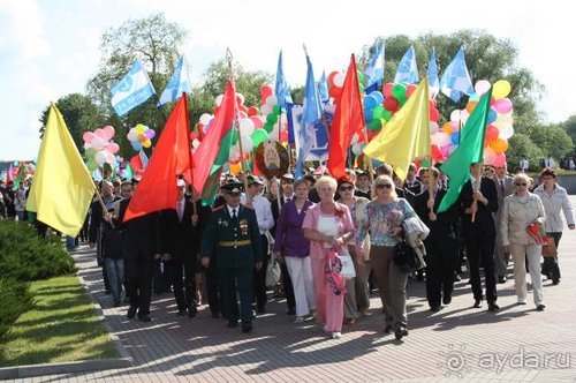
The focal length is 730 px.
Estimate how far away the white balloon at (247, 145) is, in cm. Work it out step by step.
Edges: (246, 135), (248, 153)
Real size ≈ 32.3 cm
Size in the image = √((248 − 246)² + (153 − 135)²) = 18 px
Depth = focal length × real size / size in the image = 730 × 32.3 / 18 = 1309.9 cm
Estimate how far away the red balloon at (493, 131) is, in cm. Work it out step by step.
Edges: (491, 124), (491, 140)
Real size ≈ 30.9 cm
Size in the image = 140 − 124 = 16 px
Depth = focal length × real size / size in the image = 730 × 30.9 / 16 = 1409.8 cm
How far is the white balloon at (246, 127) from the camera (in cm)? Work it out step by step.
Edges: (246, 117), (246, 135)
Real size ≈ 32.2 cm
Size in the image = 135 − 117 = 18 px
Depth = focal length × real size / size in the image = 730 × 32.2 / 18 = 1305.9 cm
